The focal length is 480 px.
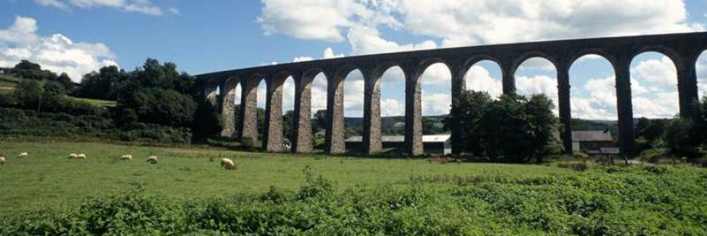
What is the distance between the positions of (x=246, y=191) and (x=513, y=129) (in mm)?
23708

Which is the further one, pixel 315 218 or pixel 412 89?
pixel 412 89

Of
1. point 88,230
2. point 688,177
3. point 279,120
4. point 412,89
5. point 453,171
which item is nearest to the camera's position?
point 88,230

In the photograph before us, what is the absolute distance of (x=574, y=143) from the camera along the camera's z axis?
67.7 metres

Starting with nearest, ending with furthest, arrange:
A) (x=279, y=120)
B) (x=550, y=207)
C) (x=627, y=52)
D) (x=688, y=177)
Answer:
(x=550, y=207) < (x=688, y=177) < (x=627, y=52) < (x=279, y=120)

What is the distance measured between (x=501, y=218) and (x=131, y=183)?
34.3 feet

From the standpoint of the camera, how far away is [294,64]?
169ft

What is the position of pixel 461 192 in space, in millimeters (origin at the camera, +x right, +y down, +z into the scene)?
(2722, 1887, 12125)

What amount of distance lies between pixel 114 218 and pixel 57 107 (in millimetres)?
56862

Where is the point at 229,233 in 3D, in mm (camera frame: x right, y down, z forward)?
(-1904, 1771, 7463)

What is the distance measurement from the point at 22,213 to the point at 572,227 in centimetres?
1001

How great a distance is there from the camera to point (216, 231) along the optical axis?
744 cm

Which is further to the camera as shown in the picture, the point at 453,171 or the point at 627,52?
the point at 627,52

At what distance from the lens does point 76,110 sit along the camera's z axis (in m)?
56.6

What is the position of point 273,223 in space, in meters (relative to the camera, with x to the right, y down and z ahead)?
(-1.30, 1.71, 7.83)

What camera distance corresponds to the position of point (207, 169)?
19503 mm

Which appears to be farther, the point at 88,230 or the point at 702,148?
the point at 702,148

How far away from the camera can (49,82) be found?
251 ft

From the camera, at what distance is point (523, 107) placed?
107 feet

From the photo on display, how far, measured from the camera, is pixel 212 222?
764 centimetres

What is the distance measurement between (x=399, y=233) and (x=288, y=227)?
5.82 feet

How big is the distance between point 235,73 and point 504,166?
40.8 metres

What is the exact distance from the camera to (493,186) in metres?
12.9
